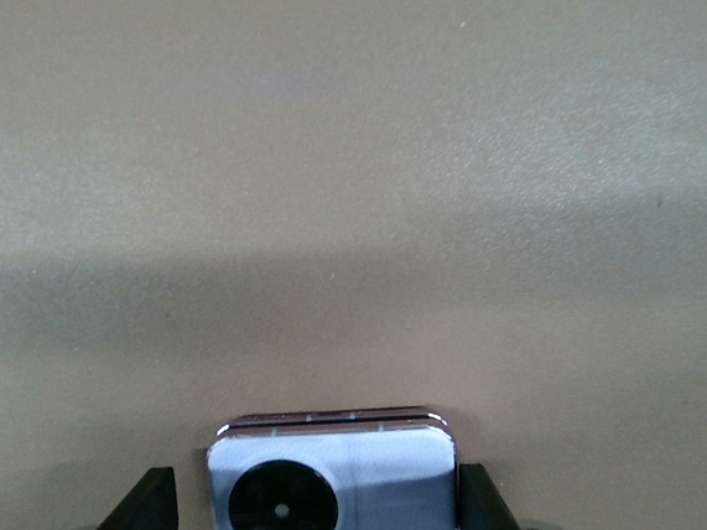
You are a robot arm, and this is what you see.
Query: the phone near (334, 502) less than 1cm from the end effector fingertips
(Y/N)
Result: N
